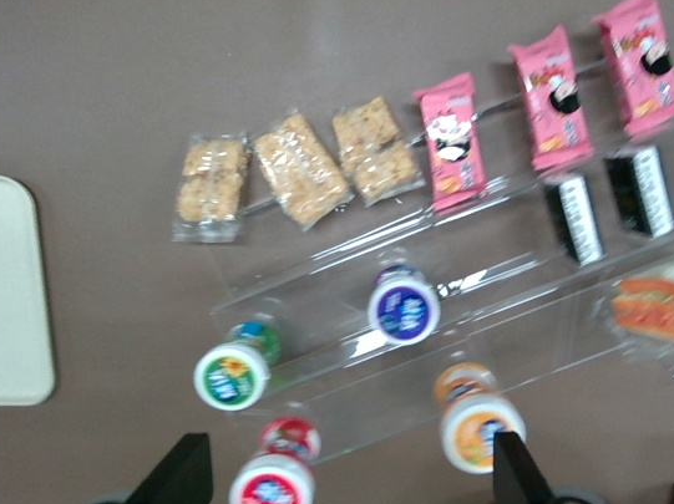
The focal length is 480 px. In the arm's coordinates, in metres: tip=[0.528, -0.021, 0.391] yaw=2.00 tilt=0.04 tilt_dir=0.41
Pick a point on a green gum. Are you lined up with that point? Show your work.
Green gum: pixel (234, 373)
Going straight down, the gripper lands at: (376, 291)
Offset right in the image ≈ -0.117 m
Offset up in the image ≈ -0.065 m
Image right, in the arm's axes = (cos(yaw), sin(yaw)) = (cos(2.00), sin(2.00)) = (-0.416, 0.909)
Image up, in the arm's axes = (-sin(yaw), cos(yaw)) = (-0.909, -0.416)
Move = offset right * image right + offset up * image up = -0.117 * (-0.416, 0.909) + (-0.065) * (-0.909, -0.416) = (0.108, -0.079) m
Goal = tip + move = (0.528, -0.021) + (0.108, -0.079) = (0.636, -0.100) m
Distance to move = sqrt(0.108^2 + (-0.079)^2) = 0.134 m
Lined up (within 0.02 m)? 0.134 >= 0.02, so no
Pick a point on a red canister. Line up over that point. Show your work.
Red canister: pixel (272, 490)
Going straight down, the gripper lands at: (376, 291)
Offset right in the image ≈ -0.076 m
Offset up in the image ≈ -0.131 m
Image right, in the arm's axes = (cos(yaw), sin(yaw)) = (cos(2.00), sin(2.00)) = (-0.416, 0.909)
Image up, in the arm's axes = (-sin(yaw), cos(yaw)) = (-0.909, -0.416)
Move = offset right * image right + offset up * image up = -0.076 * (-0.416, 0.909) + (-0.131) * (-0.909, -0.416) = (0.151, -0.015) m
Goal = tip + move = (0.528, -0.021) + (0.151, -0.015) = (0.679, -0.036) m
Distance to move = sqrt(0.151^2 + (-0.015)^2) = 0.152 m
Lined up before the move (within 0.02 m)? 0.152 >= 0.02, so no
